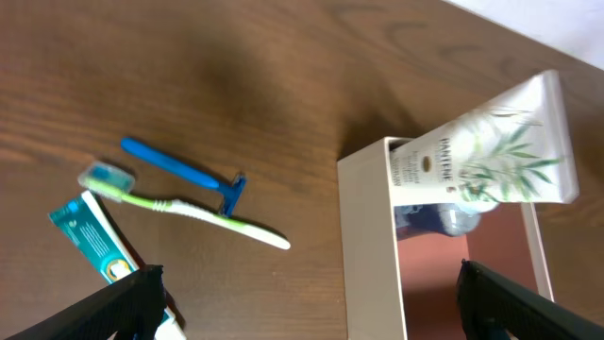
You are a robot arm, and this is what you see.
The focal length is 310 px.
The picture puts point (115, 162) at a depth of twenty-seven centimetres.
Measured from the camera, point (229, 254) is twenty-nine centimetres away.
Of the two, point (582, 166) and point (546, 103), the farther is point (582, 166).
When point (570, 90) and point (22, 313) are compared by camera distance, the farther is point (570, 90).
